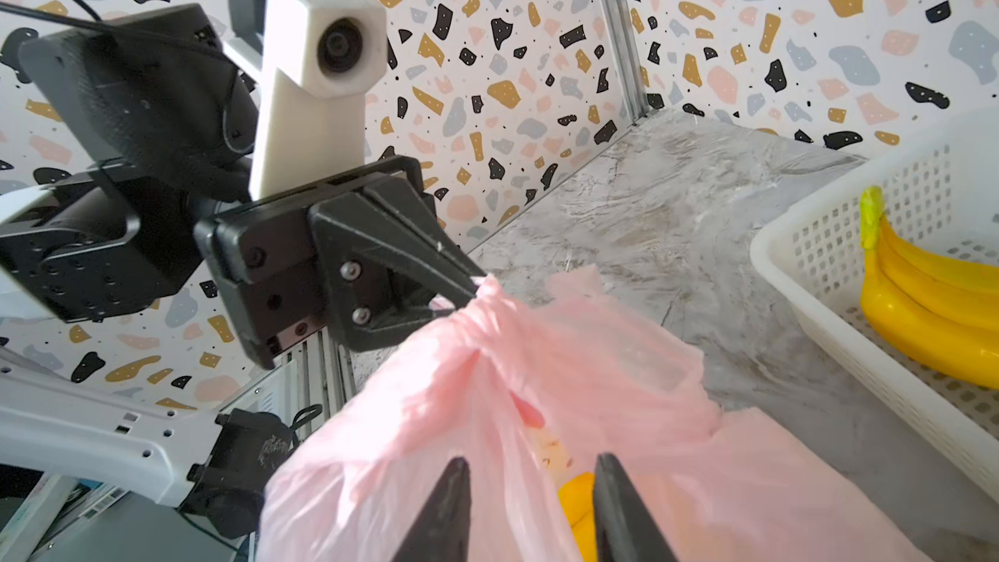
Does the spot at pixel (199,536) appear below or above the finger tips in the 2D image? below
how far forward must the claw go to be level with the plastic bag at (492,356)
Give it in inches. ~0.9 inches
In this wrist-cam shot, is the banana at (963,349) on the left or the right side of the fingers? right
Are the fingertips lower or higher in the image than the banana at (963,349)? lower
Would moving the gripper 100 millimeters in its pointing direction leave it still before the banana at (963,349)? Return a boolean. true
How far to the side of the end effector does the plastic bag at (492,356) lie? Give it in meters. 0.012 meters left
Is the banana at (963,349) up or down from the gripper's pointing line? down
